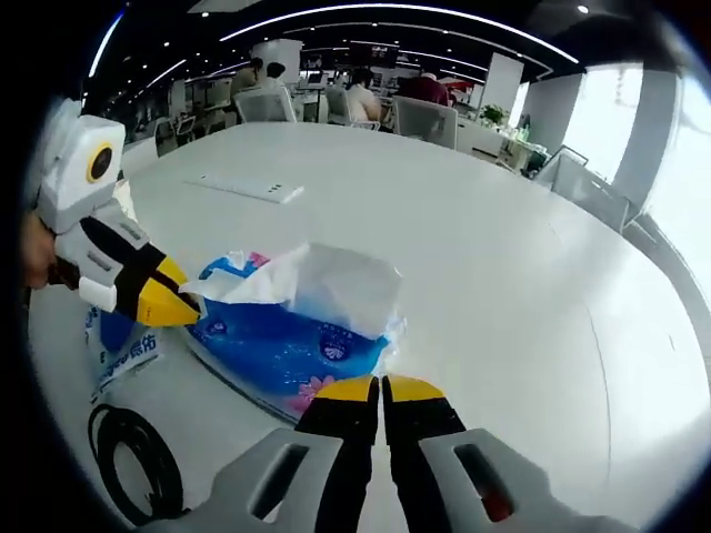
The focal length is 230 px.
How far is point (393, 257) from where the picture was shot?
0.259 metres

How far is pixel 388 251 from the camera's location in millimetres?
264

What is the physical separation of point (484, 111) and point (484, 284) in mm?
3183

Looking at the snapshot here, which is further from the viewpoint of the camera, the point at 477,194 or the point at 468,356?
the point at 477,194

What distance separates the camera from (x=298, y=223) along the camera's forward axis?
11.09 inches

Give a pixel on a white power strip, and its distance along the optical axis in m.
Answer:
(247, 187), 0.344 m

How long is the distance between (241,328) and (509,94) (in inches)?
207.36

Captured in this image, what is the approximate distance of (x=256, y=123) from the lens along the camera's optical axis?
2.687ft

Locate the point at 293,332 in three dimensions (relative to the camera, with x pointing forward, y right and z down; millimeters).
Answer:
(131, -47, 37)

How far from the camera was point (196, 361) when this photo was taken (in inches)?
5.45

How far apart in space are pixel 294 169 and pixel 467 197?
0.342 m

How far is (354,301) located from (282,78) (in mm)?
4520

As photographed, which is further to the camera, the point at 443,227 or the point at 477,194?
the point at 477,194

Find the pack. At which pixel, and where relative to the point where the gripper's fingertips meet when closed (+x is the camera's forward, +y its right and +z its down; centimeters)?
[283,339], offset (0.3, -6.6, -1.4)

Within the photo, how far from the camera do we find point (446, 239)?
0.301 m

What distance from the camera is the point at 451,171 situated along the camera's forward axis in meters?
0.525

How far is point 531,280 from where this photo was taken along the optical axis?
0.882ft

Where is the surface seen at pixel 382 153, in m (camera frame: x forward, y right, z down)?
(0.542, 0.023, -0.295)

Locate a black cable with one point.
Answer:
[133, 461]

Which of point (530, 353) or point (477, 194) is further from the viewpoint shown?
point (477, 194)
